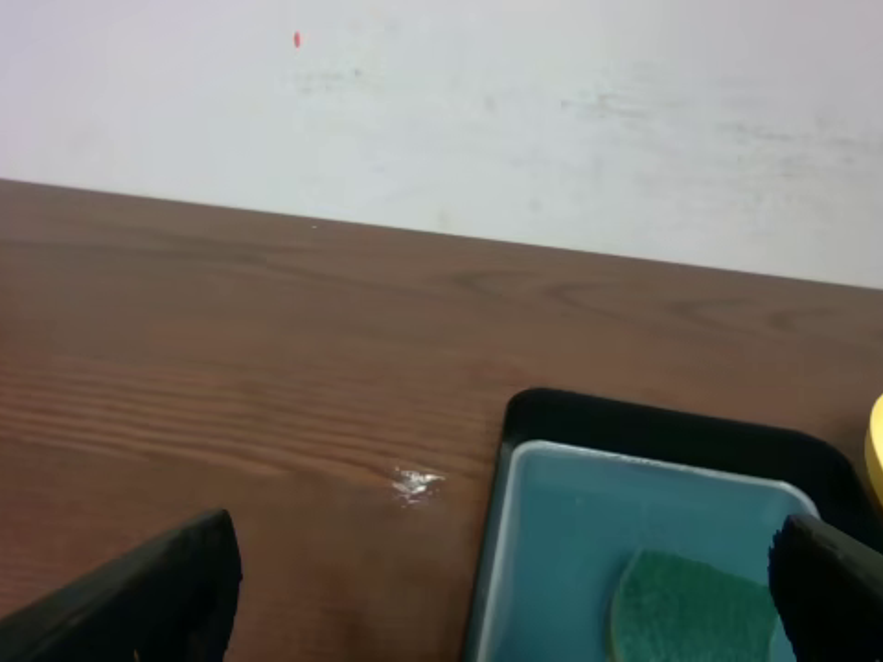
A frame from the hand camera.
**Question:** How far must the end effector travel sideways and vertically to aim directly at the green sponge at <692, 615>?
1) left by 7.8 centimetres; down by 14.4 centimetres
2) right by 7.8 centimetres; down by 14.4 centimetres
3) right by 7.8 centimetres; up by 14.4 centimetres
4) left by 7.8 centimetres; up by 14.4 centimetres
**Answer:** 2

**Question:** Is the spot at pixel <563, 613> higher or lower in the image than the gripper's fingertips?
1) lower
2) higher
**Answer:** 1

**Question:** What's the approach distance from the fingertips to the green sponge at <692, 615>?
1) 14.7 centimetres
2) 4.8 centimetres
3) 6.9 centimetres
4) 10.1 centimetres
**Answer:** 4

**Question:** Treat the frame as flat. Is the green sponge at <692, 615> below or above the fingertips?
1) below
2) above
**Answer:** 1

